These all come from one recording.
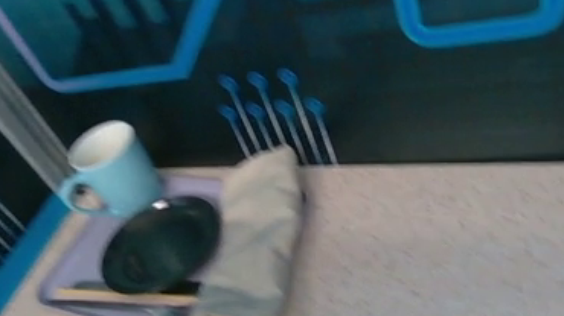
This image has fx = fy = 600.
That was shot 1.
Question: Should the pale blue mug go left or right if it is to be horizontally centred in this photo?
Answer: right

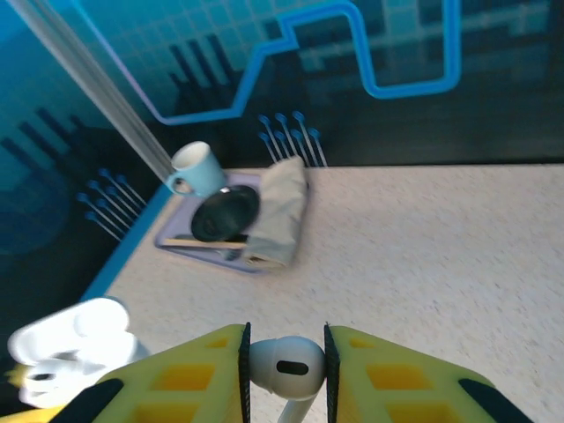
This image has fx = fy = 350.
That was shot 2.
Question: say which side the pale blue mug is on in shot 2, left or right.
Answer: left

